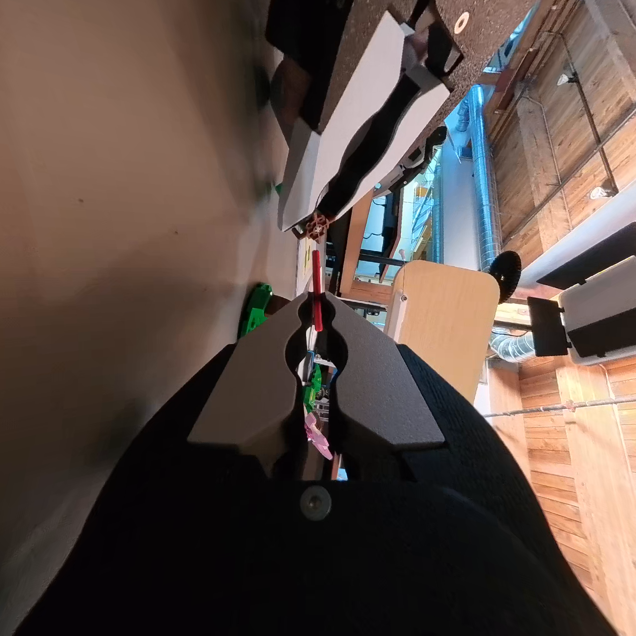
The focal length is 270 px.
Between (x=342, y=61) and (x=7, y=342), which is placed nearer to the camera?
(x=7, y=342)

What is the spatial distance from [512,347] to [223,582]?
11.644 ft

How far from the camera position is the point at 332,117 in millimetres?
107

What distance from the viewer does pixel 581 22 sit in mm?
3708

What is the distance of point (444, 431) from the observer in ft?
0.219

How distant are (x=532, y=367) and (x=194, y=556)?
15.556ft

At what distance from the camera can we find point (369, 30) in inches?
3.43

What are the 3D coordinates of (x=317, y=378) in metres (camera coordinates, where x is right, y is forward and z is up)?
(-0.001, 0.284, -0.064)

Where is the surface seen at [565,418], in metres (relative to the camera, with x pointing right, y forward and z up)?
(2.397, 2.586, -0.971)

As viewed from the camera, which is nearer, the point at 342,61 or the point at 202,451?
the point at 202,451

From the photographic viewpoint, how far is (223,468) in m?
0.060

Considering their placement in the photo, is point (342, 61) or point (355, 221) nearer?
point (342, 61)

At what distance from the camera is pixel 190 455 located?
62 mm

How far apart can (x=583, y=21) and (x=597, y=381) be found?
4934 millimetres

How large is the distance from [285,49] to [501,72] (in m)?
6.909

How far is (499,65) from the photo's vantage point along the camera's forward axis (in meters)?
4.806

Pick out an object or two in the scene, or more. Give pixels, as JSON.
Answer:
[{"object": "thin red rod", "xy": [316, 285]}]

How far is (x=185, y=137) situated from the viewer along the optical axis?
0.082 meters
